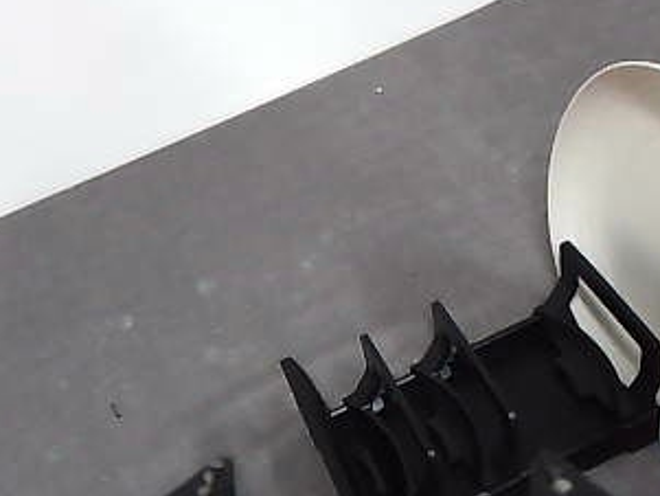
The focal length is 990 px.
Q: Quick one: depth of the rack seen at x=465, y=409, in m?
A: 0.601 meters
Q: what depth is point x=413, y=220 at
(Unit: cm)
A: 77.5 centimeters
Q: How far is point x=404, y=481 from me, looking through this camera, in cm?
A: 58.5 centimeters
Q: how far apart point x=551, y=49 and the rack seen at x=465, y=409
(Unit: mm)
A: 412 millimeters
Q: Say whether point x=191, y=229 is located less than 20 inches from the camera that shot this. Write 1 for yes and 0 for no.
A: 0
